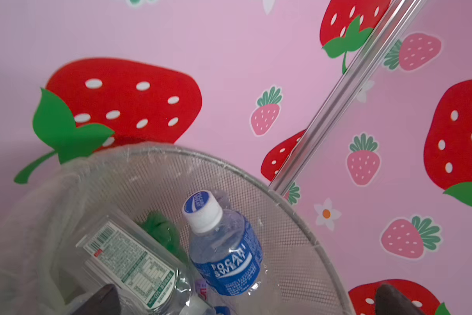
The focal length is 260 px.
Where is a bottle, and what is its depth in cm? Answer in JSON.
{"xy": [225, 251], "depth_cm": 24.9}
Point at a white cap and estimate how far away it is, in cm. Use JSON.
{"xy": [202, 209], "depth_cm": 25.5}
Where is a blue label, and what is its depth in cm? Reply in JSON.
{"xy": [230, 274], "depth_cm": 25.1}
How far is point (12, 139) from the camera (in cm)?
25.6
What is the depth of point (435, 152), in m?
0.440
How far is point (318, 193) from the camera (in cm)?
56.3
